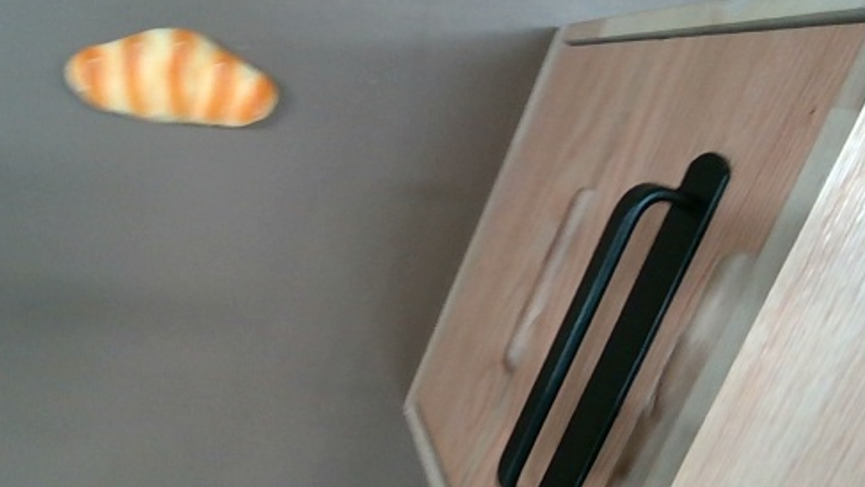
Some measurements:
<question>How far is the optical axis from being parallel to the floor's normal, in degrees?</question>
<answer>Approx. 19°</answer>
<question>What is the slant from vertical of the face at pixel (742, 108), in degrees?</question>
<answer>Approx. 2°</answer>
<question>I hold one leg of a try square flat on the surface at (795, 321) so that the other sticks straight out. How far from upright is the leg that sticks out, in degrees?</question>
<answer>Approx. 0°</answer>
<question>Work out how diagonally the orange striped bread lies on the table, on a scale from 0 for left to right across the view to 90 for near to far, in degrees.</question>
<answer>Approx. 5°</answer>
